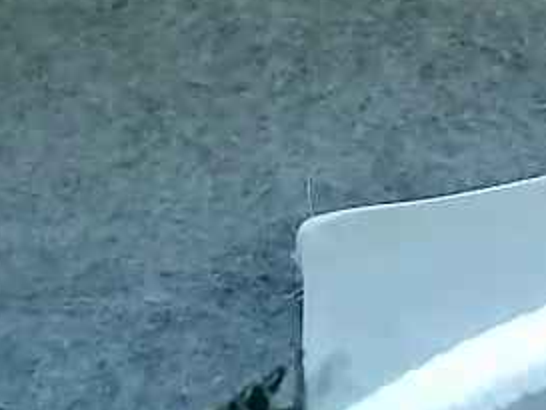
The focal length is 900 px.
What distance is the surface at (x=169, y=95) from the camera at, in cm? 31.6 cm
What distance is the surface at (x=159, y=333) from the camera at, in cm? 26.6 cm
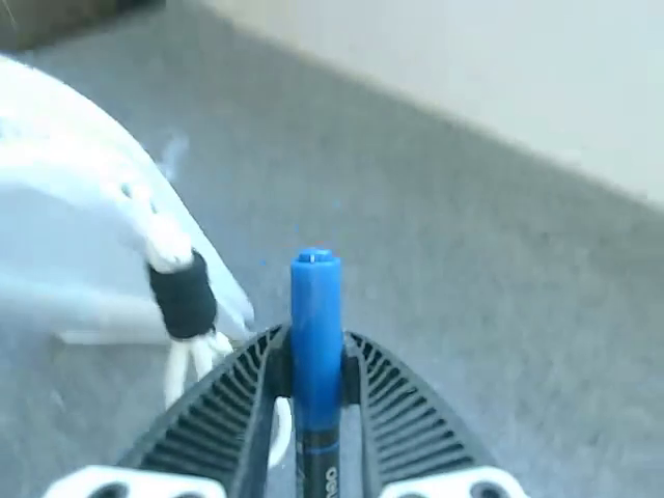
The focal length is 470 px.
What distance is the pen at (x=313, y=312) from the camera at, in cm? 11.7 cm
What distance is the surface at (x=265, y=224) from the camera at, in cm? 31.7 cm
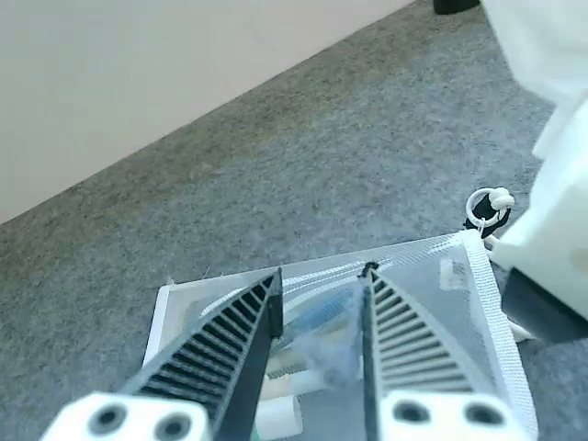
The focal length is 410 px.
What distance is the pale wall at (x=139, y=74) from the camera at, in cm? 40.9 cm
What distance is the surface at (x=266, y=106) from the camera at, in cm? 45.2 cm
